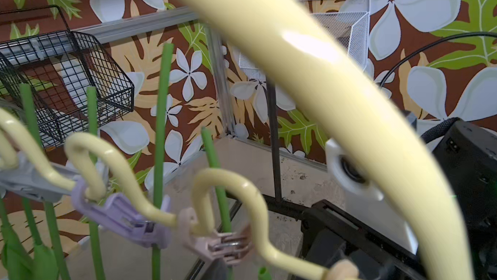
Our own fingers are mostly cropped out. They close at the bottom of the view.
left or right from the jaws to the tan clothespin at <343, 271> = Right
